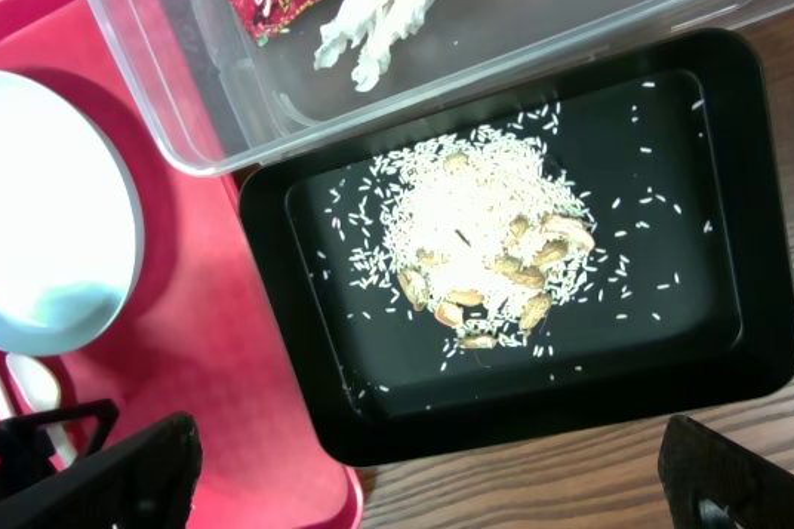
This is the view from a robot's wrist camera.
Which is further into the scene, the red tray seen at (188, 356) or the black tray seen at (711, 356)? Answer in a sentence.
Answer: Between the red tray seen at (188, 356) and the black tray seen at (711, 356), the greater distance from the camera belongs to the red tray.
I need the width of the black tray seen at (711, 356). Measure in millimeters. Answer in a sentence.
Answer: Width-wise, the black tray seen at (711, 356) comes in at 271 mm.
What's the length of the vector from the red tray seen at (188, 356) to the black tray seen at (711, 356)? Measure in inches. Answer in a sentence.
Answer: The straight-line distance between the red tray seen at (188, 356) and the black tray seen at (711, 356) is 13.3 in.
